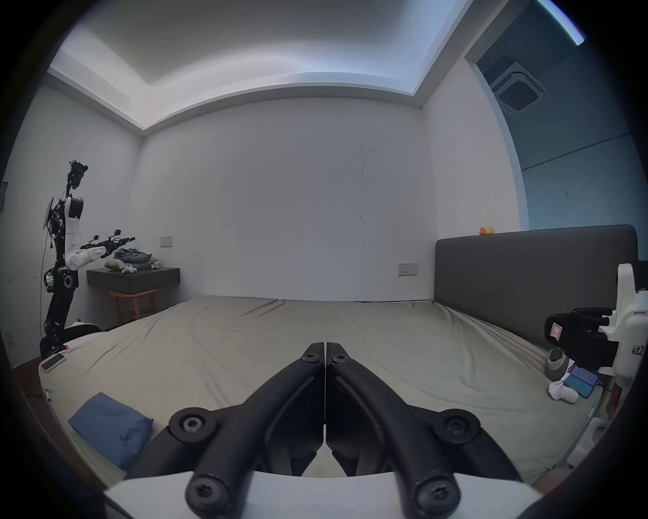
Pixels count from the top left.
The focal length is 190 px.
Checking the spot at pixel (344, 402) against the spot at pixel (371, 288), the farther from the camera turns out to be the spot at pixel (371, 288).
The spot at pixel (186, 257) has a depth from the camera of 1.4 metres.
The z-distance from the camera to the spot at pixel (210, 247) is 1.4 metres.
